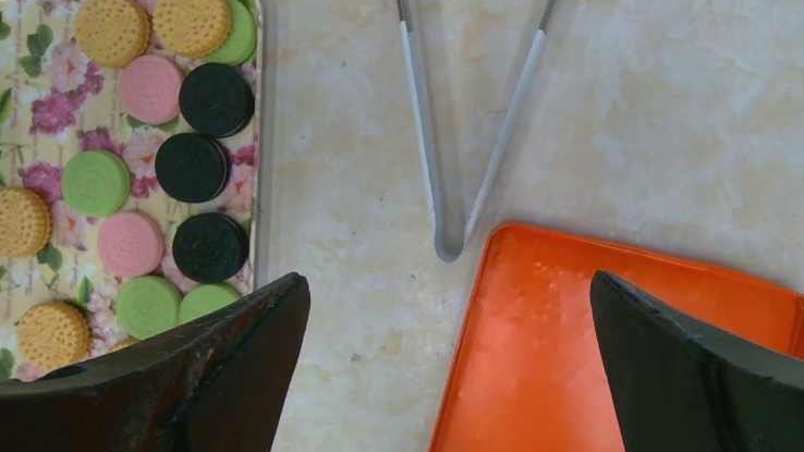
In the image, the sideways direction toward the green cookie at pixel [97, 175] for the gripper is left.
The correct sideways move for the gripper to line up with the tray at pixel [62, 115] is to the left.
